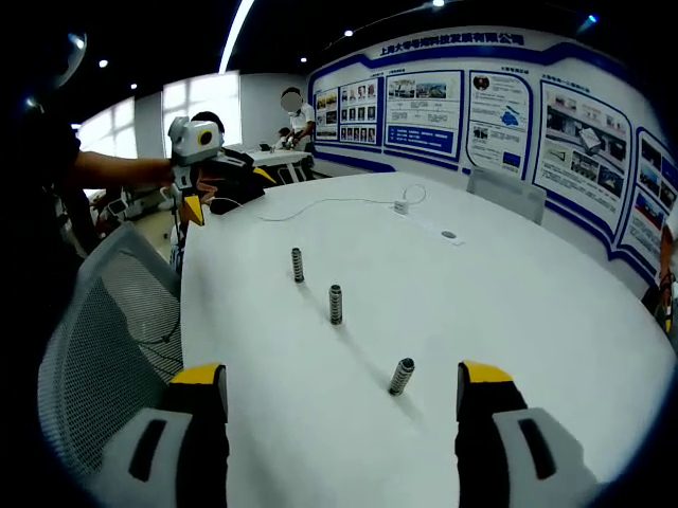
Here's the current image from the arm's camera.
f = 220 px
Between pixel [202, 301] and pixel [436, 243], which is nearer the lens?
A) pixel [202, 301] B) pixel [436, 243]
A
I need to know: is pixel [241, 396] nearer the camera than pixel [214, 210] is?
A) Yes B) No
A
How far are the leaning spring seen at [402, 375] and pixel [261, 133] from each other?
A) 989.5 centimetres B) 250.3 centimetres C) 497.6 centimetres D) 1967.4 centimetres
C
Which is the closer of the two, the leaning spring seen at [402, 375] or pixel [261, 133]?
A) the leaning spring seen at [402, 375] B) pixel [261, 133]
A
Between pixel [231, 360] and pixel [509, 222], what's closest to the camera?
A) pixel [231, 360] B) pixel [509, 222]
A
